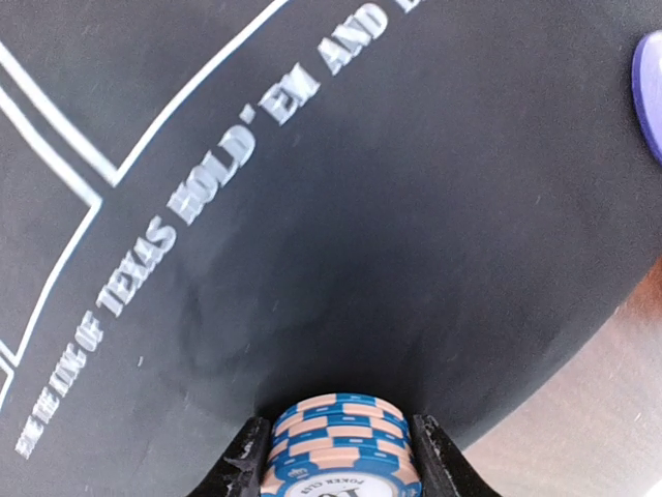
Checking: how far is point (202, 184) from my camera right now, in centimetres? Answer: 7.0 centimetres
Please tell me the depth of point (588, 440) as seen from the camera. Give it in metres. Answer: 0.129 metres
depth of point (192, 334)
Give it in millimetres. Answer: 80 millimetres
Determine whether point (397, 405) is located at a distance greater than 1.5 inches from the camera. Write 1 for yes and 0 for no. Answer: 1
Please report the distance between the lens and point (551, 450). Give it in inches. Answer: 4.9 inches
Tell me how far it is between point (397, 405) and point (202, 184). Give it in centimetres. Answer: 7.9 centimetres
